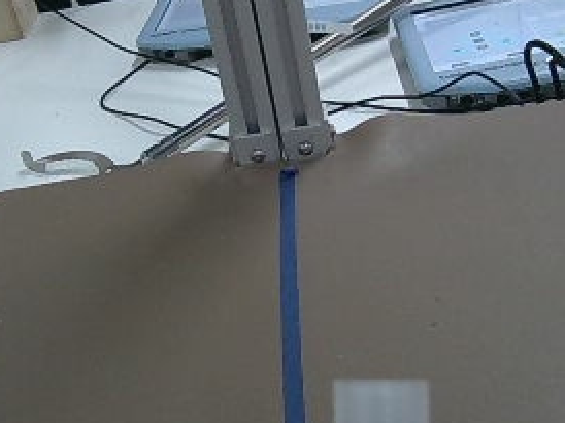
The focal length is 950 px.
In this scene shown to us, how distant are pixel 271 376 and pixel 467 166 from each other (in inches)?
8.30

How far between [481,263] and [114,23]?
32.52 inches

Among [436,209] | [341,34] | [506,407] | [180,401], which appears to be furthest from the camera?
[341,34]

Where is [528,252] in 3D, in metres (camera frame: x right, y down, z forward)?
(0.135, 0.023, 0.521)

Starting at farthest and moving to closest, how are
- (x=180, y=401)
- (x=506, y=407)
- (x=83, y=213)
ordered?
(x=83, y=213) > (x=180, y=401) > (x=506, y=407)

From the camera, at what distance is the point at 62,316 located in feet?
1.799

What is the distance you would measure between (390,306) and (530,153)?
167 millimetres

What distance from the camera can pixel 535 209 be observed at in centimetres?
55.5

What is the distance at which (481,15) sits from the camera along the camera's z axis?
99.4cm

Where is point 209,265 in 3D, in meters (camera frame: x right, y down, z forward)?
(-0.043, 0.032, 0.565)

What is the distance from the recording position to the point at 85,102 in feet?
3.426

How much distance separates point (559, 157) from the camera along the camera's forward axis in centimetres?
59.6

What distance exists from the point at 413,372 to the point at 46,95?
0.731m

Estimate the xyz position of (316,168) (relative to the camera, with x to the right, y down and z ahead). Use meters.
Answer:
(0.023, -0.029, 0.636)

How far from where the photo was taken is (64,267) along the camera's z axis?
59.1 centimetres

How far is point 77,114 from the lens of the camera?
1.022 meters

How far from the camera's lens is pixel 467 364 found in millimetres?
458

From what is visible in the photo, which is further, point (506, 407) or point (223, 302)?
point (223, 302)

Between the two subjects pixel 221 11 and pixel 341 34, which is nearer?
pixel 221 11

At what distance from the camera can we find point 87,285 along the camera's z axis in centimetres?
57.0

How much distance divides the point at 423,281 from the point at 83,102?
626mm

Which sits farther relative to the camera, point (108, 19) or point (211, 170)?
point (108, 19)

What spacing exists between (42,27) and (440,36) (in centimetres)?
57.3
